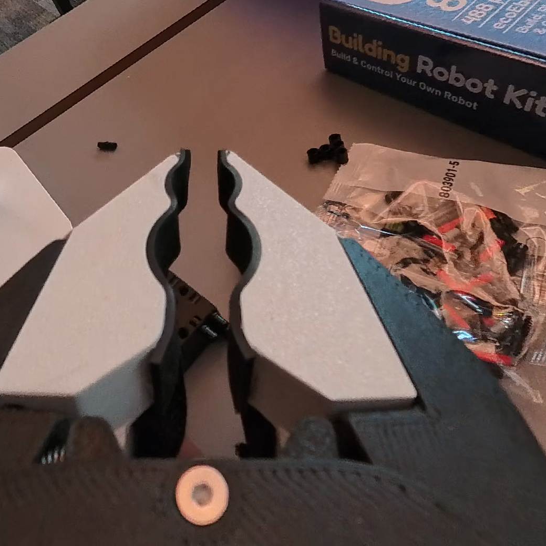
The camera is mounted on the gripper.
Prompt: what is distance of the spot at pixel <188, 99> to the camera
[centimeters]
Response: approx. 32.7 cm

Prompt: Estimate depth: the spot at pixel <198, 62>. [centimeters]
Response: approx. 34.7 cm

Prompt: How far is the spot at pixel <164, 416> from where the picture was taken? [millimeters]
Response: approx. 210 mm

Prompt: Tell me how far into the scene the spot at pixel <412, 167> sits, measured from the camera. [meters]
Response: approx. 0.258 m

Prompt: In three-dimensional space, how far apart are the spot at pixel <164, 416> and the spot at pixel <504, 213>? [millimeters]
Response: approx. 197 mm

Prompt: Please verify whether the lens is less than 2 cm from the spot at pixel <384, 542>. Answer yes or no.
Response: no

